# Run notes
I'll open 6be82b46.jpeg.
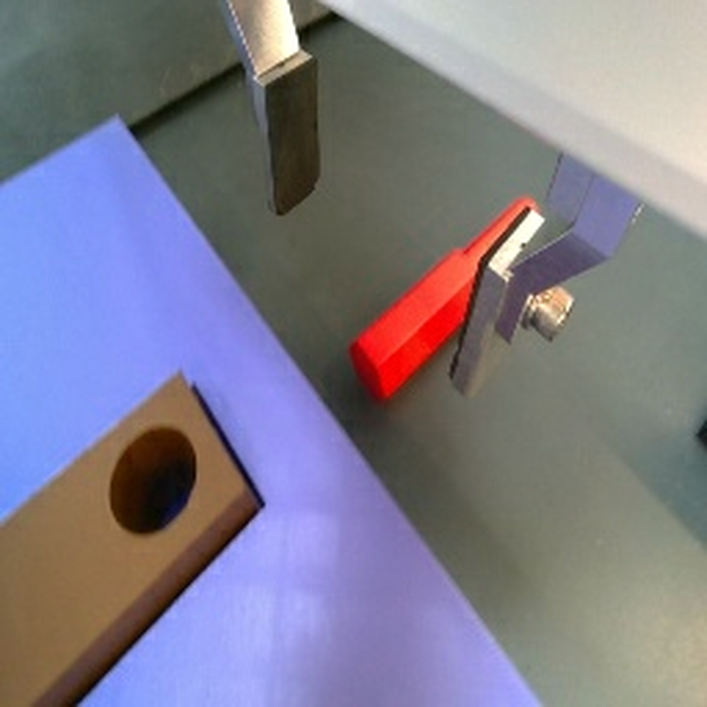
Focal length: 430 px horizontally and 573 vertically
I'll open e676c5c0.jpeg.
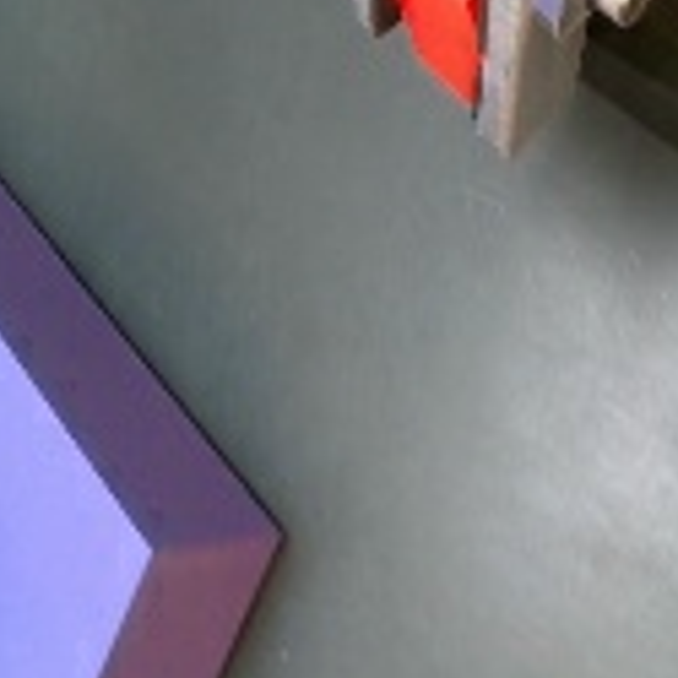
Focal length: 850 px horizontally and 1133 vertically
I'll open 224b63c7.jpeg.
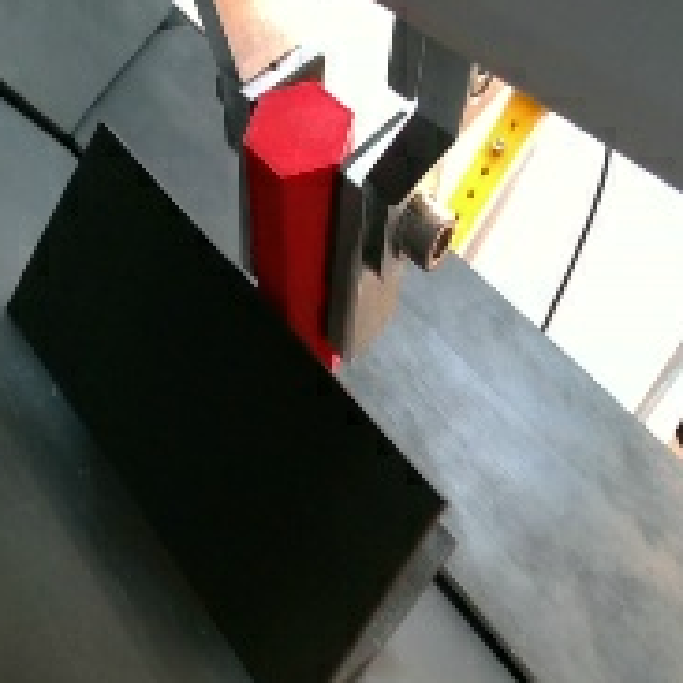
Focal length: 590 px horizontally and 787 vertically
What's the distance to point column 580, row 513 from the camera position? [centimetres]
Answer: 38.2
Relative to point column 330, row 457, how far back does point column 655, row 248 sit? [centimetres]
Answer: 41.6
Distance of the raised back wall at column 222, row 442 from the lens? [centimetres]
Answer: 13.2
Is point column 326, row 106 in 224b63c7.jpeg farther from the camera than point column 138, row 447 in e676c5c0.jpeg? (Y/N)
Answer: N
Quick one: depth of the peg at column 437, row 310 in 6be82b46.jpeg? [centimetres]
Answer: 16.8
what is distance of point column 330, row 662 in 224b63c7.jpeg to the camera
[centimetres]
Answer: 11.7
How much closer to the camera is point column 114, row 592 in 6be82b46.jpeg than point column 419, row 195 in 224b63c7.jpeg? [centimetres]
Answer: 2.6
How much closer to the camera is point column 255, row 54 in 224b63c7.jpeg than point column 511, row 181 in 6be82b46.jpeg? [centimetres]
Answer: 10.3
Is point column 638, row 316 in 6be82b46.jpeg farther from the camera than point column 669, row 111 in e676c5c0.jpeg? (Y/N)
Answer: Y
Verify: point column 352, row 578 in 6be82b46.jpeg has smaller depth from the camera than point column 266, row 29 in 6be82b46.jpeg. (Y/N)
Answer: Y
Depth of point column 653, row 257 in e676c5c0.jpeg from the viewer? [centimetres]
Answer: 19.2
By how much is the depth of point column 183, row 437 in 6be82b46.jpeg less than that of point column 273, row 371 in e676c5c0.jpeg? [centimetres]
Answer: 14.3
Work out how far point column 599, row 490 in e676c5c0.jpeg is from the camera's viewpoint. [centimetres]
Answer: 19.5
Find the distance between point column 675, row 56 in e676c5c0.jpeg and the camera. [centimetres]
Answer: 14.6
